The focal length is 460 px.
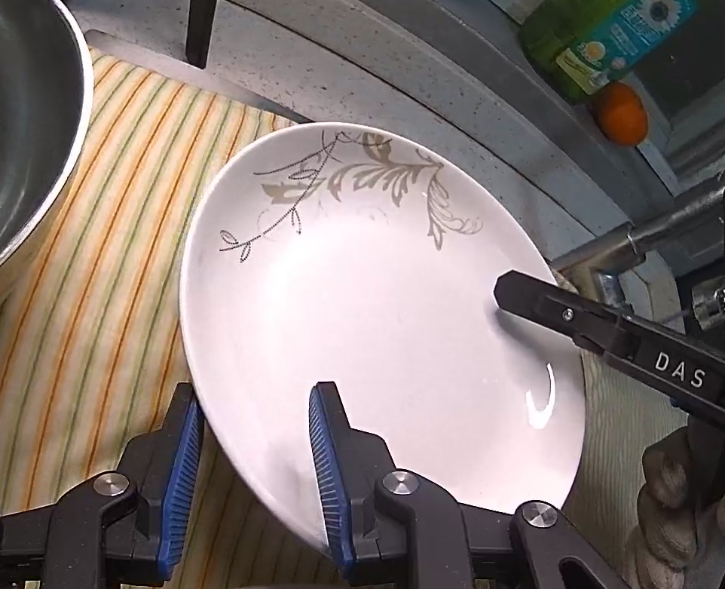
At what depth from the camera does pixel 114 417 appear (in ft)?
0.455

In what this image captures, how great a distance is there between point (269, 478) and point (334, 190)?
0.387 ft

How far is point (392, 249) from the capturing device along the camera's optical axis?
204 millimetres

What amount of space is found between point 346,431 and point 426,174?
143 mm

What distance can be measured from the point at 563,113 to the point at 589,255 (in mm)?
152

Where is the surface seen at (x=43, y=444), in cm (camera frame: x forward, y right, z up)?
(12.1, -10.3, -5.2)

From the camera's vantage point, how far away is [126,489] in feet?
0.227

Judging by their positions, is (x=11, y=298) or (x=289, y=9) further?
(x=289, y=9)

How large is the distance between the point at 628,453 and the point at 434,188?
329mm

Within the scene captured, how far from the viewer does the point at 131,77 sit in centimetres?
19.3

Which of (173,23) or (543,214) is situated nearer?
(173,23)

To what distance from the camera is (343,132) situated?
7.31 inches

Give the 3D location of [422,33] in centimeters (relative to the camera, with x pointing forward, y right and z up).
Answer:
(34.2, 6.0, 21.4)

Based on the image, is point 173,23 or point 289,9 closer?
point 173,23

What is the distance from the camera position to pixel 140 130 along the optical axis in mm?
183

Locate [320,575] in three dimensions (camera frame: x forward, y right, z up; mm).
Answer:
(162, -11, -113)

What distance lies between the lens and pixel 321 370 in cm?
16.4

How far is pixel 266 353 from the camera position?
152mm

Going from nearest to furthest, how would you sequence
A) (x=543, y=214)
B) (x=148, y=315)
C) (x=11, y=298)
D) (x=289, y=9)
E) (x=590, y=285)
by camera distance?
(x=11, y=298) → (x=148, y=315) → (x=289, y=9) → (x=590, y=285) → (x=543, y=214)

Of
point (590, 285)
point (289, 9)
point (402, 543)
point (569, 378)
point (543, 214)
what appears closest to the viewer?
point (402, 543)

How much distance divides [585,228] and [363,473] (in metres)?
0.538

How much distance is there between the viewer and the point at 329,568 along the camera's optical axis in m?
0.166

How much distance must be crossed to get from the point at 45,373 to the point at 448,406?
0.157 meters
